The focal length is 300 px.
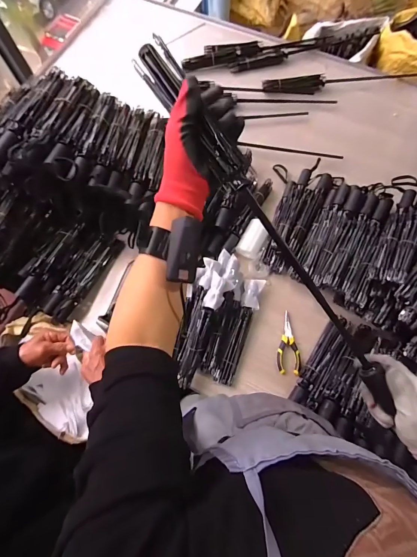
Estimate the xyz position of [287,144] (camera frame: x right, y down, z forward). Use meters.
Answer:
(0.254, -0.429, 0.959)

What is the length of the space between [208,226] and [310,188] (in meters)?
0.322

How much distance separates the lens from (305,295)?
0.816 m

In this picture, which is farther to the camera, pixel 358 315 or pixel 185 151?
pixel 358 315

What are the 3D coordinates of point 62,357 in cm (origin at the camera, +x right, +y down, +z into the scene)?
(-33.2, 17.9, 68.2)

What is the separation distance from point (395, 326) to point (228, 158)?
612 mm

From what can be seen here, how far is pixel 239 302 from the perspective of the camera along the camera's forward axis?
800 mm

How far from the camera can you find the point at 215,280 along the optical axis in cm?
74.1

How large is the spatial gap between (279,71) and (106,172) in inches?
30.87

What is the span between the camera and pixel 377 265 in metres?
0.716

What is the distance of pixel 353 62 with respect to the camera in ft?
3.786

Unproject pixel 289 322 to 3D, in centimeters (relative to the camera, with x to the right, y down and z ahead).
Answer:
(21.5, 11.8, 79.5)

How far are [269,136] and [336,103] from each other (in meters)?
0.264

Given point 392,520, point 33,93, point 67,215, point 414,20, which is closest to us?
point 392,520

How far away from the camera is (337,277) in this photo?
744 mm

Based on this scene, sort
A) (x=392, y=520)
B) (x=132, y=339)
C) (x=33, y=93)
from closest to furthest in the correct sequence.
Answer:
(x=392, y=520), (x=132, y=339), (x=33, y=93)

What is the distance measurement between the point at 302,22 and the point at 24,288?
2.083m

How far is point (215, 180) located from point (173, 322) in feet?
0.607

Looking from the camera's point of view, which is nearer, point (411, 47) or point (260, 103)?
point (260, 103)

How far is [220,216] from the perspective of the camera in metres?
0.835

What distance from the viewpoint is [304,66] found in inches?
41.64

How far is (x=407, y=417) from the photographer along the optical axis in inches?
14.09

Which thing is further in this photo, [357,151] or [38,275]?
[357,151]
